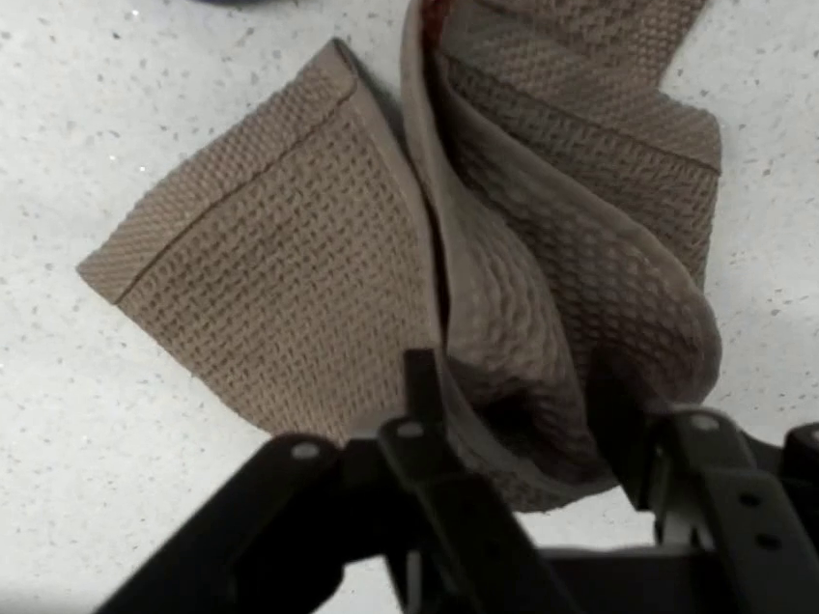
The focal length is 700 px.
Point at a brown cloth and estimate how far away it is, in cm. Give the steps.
Location: (314, 254)
Edge pixels: (105, 243), (707, 243)
Size in the image = 707 - 105 = 602 px
Physical size: about 19.6 cm
Depth = focal length * physical size / size in the image = 700 * 19.6 / 602 = 22.8 cm
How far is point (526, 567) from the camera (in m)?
0.08
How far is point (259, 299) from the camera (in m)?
0.23
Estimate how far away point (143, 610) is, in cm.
8.4
